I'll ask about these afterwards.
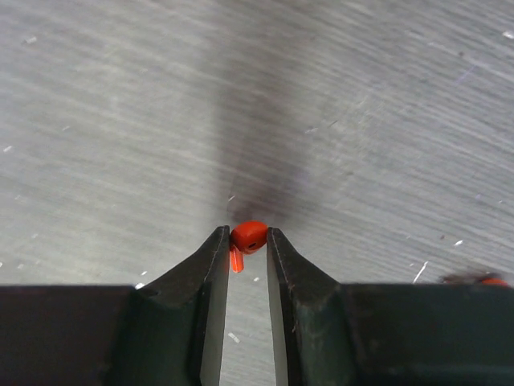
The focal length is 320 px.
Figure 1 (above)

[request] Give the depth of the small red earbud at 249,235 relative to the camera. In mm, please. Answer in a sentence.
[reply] The camera is 141 millimetres from the small red earbud at 249,235.
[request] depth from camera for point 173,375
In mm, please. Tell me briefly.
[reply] 53 millimetres.
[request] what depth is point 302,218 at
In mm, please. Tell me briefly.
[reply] Roughly 151 millimetres from the viewpoint.
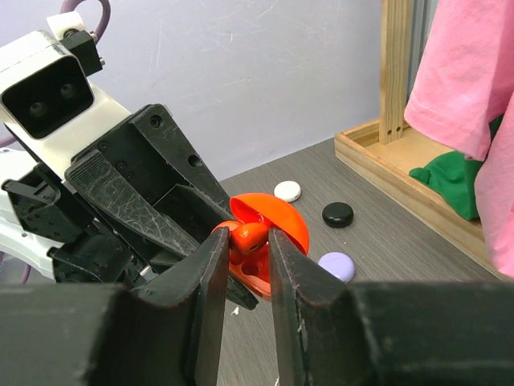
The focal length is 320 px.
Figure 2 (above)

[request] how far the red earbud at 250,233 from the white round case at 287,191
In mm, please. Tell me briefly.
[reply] approx 447 millimetres
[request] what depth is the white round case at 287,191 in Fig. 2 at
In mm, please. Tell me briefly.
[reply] Roughly 579 millimetres from the viewpoint.
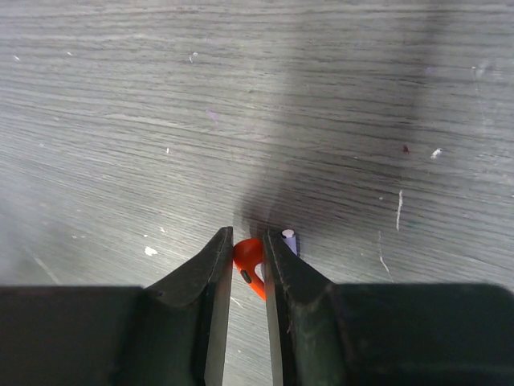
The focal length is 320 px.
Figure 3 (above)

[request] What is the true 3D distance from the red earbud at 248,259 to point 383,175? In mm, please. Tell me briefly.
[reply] Roughly 70 millimetres in a straight line.
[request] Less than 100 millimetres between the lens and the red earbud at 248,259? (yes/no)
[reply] no
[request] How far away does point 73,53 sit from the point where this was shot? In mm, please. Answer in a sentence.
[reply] It's roughly 148 millimetres from the lens.
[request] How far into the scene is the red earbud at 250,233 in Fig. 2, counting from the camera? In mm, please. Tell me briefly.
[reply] About 137 millimetres from the camera.
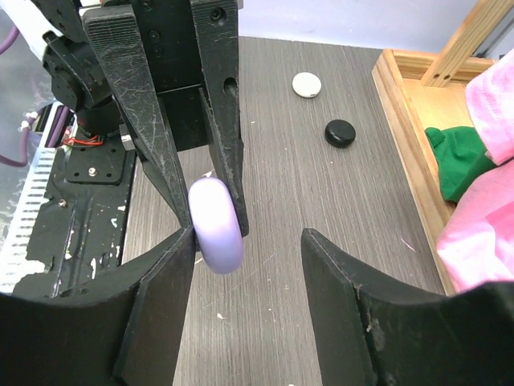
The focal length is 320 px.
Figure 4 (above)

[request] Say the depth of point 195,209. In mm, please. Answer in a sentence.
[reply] The depth is 148 millimetres.
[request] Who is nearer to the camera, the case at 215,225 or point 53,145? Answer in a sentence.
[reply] The case at 215,225 is closer to the camera.
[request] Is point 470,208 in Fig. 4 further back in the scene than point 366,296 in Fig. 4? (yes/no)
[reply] yes
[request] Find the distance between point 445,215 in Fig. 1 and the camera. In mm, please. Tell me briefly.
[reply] Looks like 146 millimetres.
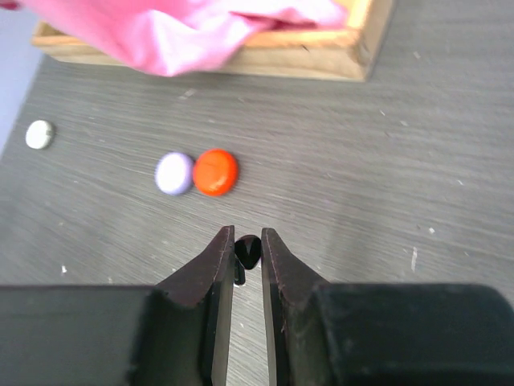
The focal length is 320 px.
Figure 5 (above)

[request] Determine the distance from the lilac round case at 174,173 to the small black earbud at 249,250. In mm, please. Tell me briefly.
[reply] Best guess: 216 millimetres.
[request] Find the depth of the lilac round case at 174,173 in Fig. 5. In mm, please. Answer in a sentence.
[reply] The depth is 343 millimetres.
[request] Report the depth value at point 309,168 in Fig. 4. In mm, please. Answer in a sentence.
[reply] That's 469 millimetres.
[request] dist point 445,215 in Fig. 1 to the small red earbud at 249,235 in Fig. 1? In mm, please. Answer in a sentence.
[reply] The distance is about 91 millimetres.
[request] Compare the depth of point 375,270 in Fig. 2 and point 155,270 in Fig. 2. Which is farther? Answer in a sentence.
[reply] Point 375,270 in Fig. 2 is further.
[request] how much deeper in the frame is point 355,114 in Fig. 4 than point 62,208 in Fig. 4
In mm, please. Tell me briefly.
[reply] Estimated 154 millimetres.
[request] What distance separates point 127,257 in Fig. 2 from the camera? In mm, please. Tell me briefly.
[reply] 395 millimetres or so.
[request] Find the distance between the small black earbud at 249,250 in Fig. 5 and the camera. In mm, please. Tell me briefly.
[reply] Depth: 150 millimetres.
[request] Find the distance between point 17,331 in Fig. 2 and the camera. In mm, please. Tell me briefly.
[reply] Somewhere near 31 millimetres.
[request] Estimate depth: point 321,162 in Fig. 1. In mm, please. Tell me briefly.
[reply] Depth: 137 millimetres.
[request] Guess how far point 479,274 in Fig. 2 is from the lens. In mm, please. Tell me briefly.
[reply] Roughly 385 millimetres from the viewpoint.
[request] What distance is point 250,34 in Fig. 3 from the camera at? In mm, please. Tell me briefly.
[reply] Estimated at 107 millimetres.
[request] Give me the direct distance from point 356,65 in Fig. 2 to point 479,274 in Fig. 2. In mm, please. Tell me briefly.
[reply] Around 518 millimetres.
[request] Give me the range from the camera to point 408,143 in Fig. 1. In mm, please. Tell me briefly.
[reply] 131 millimetres.
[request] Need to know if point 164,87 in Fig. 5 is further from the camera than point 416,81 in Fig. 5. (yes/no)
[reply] yes
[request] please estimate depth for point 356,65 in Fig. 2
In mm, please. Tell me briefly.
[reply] 717 millimetres or so.
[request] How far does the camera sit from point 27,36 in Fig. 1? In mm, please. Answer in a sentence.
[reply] That's 121 millimetres.
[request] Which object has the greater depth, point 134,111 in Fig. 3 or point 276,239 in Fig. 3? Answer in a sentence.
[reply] That's point 134,111 in Fig. 3.
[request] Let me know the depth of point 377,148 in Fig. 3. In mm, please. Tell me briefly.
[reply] Depth: 107 millimetres.
